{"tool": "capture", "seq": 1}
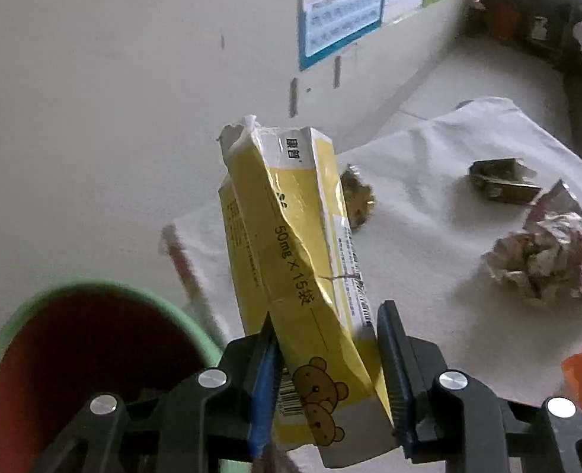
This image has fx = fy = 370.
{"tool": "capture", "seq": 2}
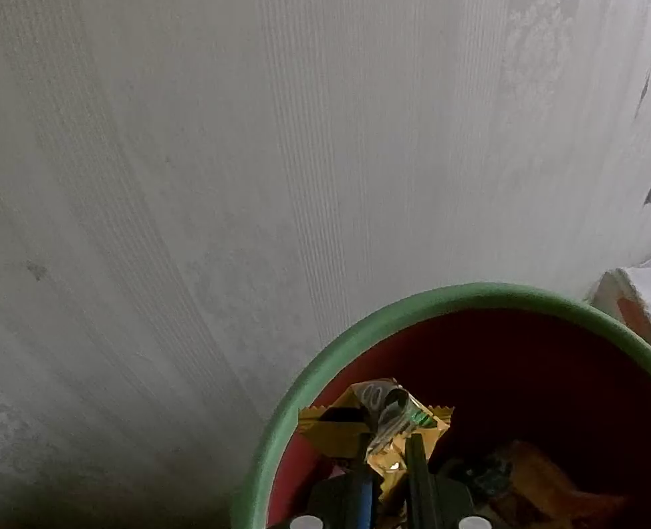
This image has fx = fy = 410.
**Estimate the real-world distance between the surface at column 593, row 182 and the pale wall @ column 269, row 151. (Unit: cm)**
39.6 centimeters

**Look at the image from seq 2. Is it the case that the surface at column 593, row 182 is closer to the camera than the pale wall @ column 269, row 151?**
no

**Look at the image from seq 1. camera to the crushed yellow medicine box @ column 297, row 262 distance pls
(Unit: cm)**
10.2 centimeters

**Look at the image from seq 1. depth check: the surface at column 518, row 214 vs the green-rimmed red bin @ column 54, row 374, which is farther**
the surface at column 518, row 214

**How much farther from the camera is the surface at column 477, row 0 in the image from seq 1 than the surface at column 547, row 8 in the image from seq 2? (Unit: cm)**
147.3 centimeters

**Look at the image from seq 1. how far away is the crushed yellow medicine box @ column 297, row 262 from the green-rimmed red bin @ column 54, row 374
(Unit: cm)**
32.0 centimeters

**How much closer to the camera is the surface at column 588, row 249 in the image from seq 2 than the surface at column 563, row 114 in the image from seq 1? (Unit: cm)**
76.1 centimeters

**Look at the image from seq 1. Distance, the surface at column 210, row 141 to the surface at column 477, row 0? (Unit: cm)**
217.1 centimeters

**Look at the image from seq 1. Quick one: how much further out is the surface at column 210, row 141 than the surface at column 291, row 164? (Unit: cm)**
42.1 centimeters

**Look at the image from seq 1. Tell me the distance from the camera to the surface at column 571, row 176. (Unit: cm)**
38.0 centimeters

